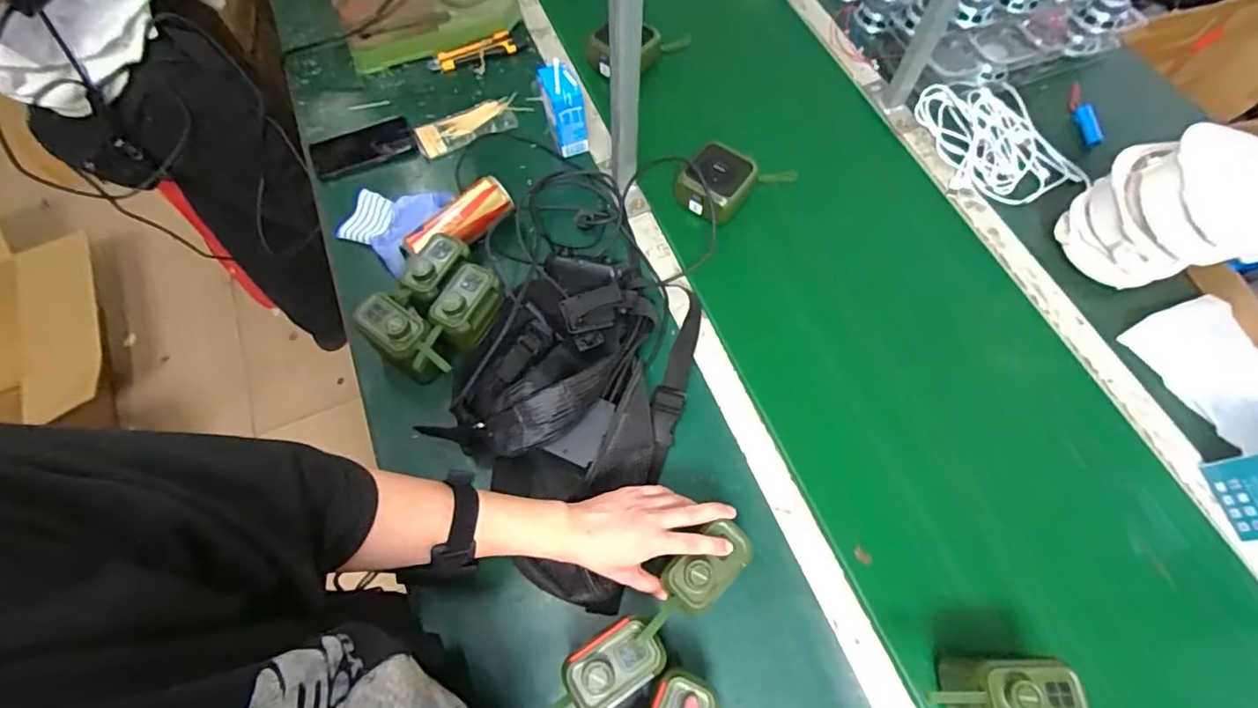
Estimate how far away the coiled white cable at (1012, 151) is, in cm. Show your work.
Opposite edges: (933, 84), (1031, 202)
True size ≈ 22.5 cm
Size in pixels = √((1031 - 933)² + (202 - 84)²) = 153 px
Focal length ≈ 570 px
Depth = focal length × true size / size in pixels = 570 × 22.5 / 153 = 83.8 cm
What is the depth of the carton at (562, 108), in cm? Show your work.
Opposite edges: (552, 60), (578, 154)
True size ≈ 13.9 cm
Size in pixels = √((578 - 552)² + (154 - 60)²) = 98 px
Depth = focal length × true size / size in pixels = 570 × 13.9 / 98 = 80.8 cm
